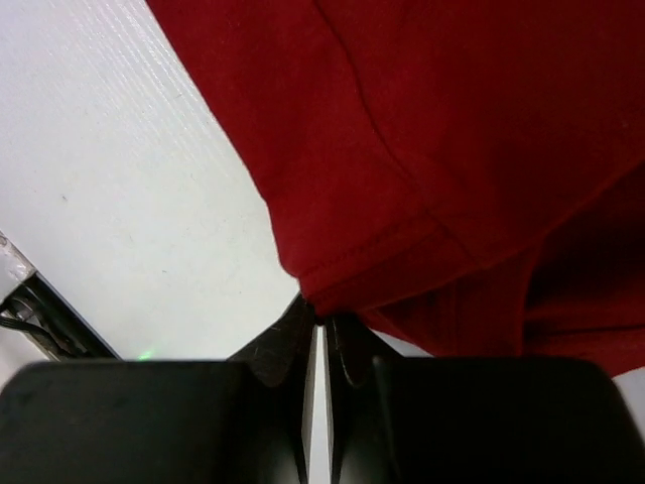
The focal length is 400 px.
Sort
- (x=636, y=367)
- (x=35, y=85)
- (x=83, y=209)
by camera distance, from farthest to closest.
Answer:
1. (x=83, y=209)
2. (x=35, y=85)
3. (x=636, y=367)

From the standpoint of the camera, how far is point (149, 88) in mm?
135

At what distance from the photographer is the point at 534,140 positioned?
3.58 inches

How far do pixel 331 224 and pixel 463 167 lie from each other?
41 millimetres

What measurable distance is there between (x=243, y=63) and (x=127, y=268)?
0.145 m

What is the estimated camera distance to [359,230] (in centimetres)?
11.6

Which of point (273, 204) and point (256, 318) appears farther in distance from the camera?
point (256, 318)

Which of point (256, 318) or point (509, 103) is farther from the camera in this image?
point (256, 318)

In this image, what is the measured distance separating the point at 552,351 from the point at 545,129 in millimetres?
66

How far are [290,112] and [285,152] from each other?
12 millimetres

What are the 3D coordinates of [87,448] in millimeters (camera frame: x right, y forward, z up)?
(-17, 29, -16)

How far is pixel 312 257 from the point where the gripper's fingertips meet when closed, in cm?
2.8

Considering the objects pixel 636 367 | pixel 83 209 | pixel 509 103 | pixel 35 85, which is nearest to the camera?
pixel 509 103

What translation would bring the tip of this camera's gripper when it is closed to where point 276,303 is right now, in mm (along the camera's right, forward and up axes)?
(-18, 22, -6)

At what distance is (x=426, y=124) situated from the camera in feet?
0.321

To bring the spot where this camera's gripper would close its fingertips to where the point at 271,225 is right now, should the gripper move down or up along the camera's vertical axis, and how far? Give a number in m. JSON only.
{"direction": "up", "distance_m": 0.026}

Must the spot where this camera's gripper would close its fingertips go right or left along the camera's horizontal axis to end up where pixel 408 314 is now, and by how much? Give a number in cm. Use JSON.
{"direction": "right", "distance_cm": 2.8}

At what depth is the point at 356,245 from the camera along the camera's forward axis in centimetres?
11.7

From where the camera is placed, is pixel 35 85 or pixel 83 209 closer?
pixel 35 85

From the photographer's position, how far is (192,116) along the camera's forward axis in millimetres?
134

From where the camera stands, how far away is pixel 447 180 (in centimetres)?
10.1

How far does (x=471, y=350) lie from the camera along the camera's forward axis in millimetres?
122

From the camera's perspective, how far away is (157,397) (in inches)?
1.26

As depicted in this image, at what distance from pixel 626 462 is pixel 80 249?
24.6cm

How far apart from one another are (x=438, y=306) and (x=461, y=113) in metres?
0.058

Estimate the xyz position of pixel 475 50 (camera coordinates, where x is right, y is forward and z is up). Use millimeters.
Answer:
(34, 85, 41)

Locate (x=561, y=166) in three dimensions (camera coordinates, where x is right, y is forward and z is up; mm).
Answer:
(56, 91, 17)
